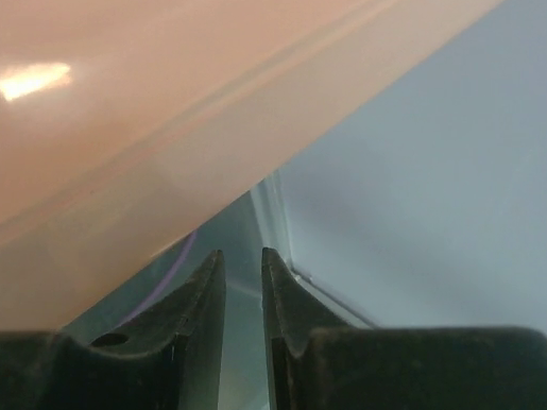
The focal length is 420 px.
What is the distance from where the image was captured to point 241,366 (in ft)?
1.68

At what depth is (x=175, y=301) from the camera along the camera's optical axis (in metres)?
0.10

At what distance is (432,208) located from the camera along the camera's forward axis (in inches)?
11.75

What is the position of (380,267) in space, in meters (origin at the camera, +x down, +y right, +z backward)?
(0.056, 0.097, -0.382)

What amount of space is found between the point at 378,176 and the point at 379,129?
4.2 cm

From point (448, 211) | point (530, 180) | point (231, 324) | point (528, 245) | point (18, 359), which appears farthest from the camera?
point (231, 324)

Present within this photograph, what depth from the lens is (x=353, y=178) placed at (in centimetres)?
34.3

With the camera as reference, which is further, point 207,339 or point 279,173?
point 279,173

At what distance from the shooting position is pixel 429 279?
345 mm

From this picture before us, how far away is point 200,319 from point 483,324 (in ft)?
1.01

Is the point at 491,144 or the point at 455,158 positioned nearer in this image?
the point at 491,144

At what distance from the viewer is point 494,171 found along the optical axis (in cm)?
24.8

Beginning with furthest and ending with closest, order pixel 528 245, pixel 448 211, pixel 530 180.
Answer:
pixel 448 211 > pixel 528 245 > pixel 530 180

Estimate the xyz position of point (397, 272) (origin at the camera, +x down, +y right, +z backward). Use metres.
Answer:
(0.059, 0.108, -0.368)

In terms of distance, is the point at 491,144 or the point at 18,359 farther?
the point at 491,144

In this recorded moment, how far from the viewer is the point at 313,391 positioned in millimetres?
34

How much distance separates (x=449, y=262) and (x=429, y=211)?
0.05 metres

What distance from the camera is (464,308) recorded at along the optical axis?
1.097 ft

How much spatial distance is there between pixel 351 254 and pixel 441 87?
20.2 cm

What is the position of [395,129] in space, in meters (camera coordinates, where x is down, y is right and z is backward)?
(-0.051, 0.082, -0.282)

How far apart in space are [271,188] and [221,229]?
66mm

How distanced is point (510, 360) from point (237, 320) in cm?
45.0

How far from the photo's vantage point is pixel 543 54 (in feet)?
0.64
